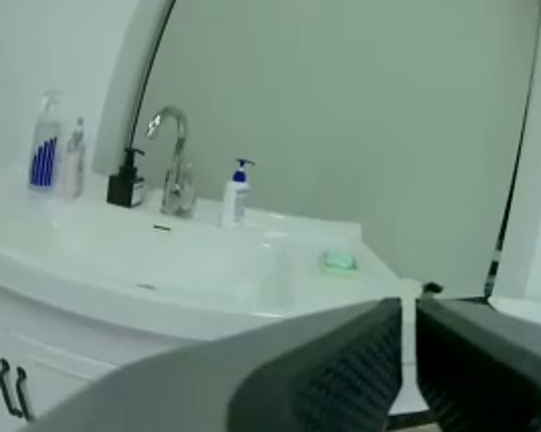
Looking at this photo, what's the depth of the spot at pixel 529,206? Roughly is fine.
=> 0.96 metres
the camera and the spot at pixel 332,196 more than 2 metres apart?
=> no
Quick sanity check: the spot at pixel 370,223 more than 2.1 metres out from the camera?
=> no
how far away is the spot at pixel 188,128 from the camera in this shot
Roughly is fine.
=> 1.00 metres
